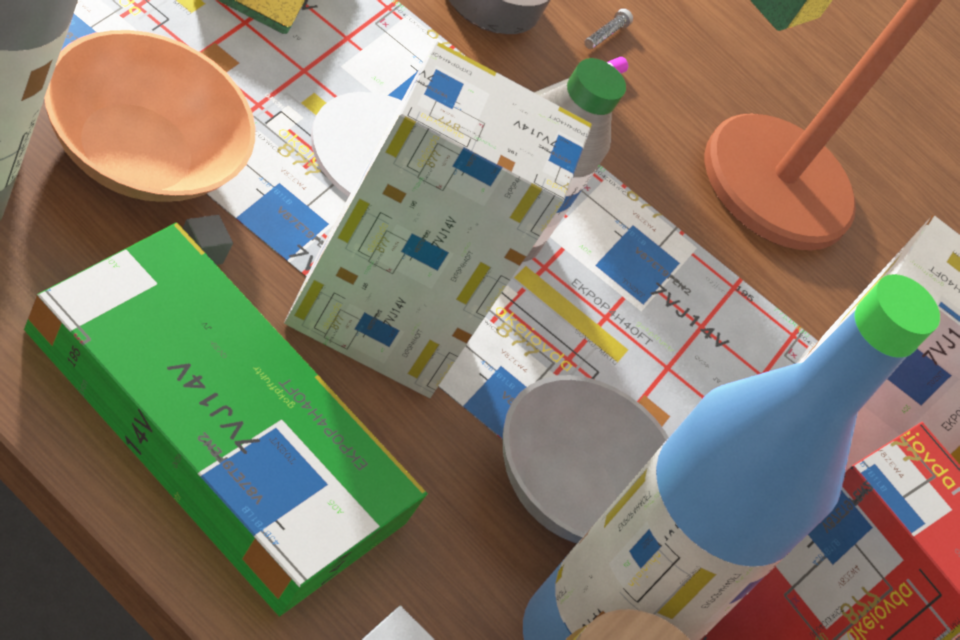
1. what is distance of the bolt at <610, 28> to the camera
The depth of the bolt at <610, 28> is 51.4 inches.
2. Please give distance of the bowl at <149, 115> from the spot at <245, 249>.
The segment joining the bowl at <149, 115> and the spot at <245, 249> has a length of 3.9 inches.
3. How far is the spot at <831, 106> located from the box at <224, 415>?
The 3D distance between the spot at <831, 106> and the box at <224, 415> comes to 18.6 inches.
